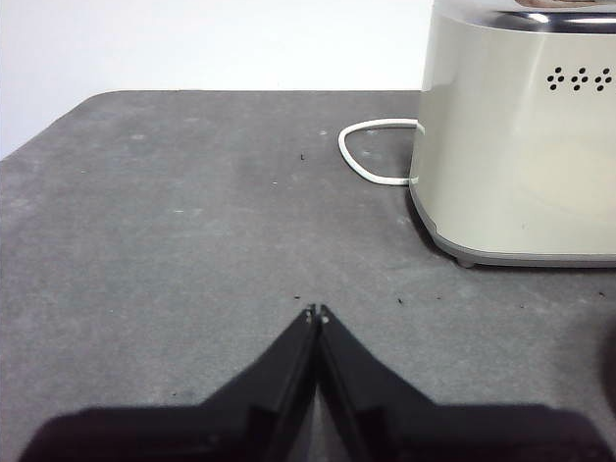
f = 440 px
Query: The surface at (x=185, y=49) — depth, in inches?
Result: 28 inches from the camera.
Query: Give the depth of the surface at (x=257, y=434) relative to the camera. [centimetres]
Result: The depth is 6 centimetres.
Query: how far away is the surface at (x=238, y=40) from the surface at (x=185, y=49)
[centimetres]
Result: They're about 9 centimetres apart.
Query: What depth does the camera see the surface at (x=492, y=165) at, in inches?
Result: 11 inches.
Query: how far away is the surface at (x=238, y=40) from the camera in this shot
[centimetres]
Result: Maybe 71 centimetres.
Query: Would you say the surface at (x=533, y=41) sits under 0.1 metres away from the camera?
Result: no
